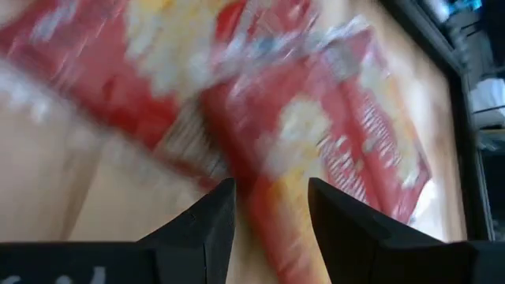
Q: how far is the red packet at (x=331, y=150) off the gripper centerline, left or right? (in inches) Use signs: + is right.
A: +1.4
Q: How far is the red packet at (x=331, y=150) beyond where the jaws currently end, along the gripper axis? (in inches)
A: 1.6
